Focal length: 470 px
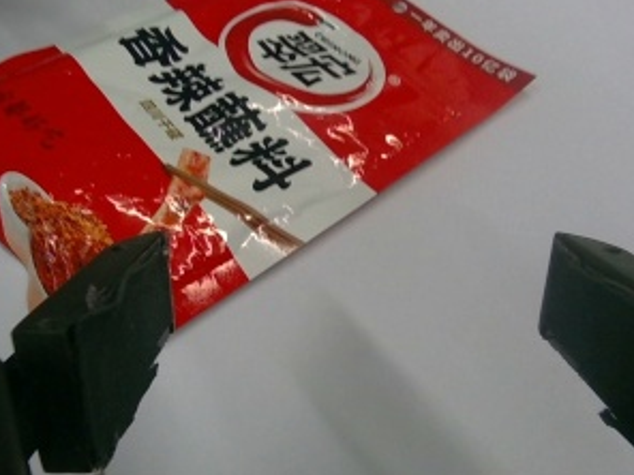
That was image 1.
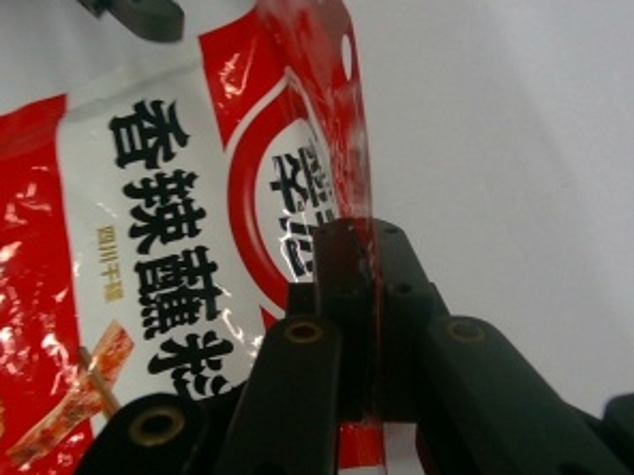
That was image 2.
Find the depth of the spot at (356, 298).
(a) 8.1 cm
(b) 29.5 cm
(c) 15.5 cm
a
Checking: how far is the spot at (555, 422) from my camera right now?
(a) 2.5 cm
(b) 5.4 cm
b
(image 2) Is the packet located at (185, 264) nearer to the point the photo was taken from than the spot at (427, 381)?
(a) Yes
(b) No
b
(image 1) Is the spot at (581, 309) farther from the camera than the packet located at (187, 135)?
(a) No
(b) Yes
a
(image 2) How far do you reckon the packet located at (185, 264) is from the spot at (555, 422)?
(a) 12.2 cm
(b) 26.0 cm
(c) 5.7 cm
a
